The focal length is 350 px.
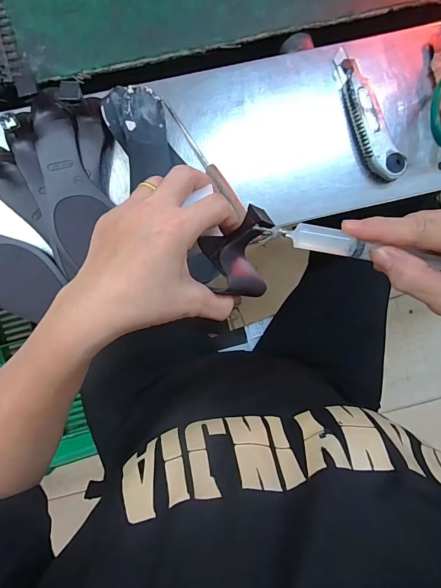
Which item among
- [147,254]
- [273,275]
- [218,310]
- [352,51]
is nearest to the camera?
[147,254]

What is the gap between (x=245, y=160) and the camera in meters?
0.413

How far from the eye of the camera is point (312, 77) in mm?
426

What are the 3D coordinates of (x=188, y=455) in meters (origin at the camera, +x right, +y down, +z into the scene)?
(-0.021, 0.108, 0.235)

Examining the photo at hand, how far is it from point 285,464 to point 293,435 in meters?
0.026

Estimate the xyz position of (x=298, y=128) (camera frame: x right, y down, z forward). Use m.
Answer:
(0.093, -0.197, 0.421)

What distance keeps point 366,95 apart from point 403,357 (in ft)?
3.694

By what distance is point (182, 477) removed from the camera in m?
0.223

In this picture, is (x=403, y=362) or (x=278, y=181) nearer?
(x=278, y=181)

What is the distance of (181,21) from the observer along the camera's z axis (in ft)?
1.421

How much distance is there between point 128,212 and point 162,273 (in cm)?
5.0

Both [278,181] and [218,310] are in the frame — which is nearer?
[218,310]

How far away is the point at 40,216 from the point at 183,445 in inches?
12.00

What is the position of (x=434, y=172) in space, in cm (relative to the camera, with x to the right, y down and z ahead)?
(26.8, -15.2, 44.2)

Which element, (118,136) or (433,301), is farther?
(118,136)

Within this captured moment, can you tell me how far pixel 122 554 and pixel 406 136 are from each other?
0.500 meters

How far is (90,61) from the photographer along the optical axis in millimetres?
431

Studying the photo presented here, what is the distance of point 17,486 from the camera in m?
0.259

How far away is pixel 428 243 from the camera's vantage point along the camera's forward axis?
23.0 cm

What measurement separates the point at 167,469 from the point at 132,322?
99 mm

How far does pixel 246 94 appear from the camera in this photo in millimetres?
419

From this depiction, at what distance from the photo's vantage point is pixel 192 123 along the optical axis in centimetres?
41.4

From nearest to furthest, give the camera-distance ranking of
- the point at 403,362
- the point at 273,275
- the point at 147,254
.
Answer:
the point at 147,254 < the point at 273,275 < the point at 403,362
